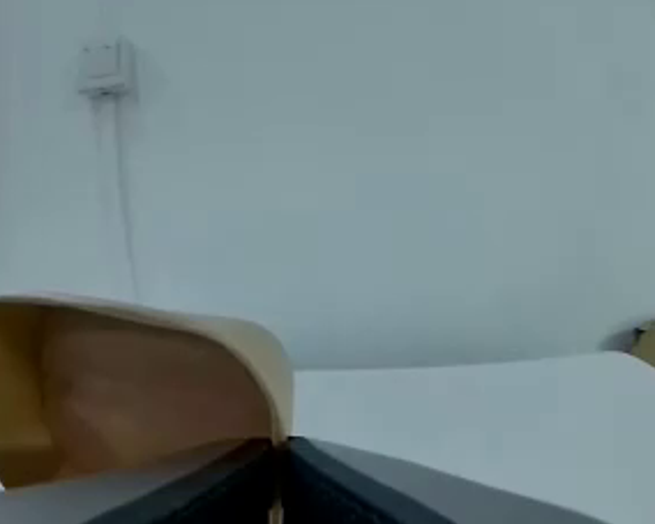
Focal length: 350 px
> Depth to the surface at x=305, y=368, please. Measure in cm. No need to be exact. Format: JSON
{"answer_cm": 61}
> Estimate the camera's range to the surface at x=559, y=275. Measure in cm. No need to be exact. Format: JSON
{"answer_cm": 65}
> Say whether the surface at x=381, y=273 is located less than 30 centimetres from the camera that shot this. Format: JSON
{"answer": false}
> What distance separates the surface at x=211, y=146 from the camera (cm)? No need to be exact. Format: JSON
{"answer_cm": 51}
> Please estimate how far the surface at x=409, y=139 lies from the surface at x=390, y=342. Measure in cm. No need to be exact. Format: JSON
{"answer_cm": 35}
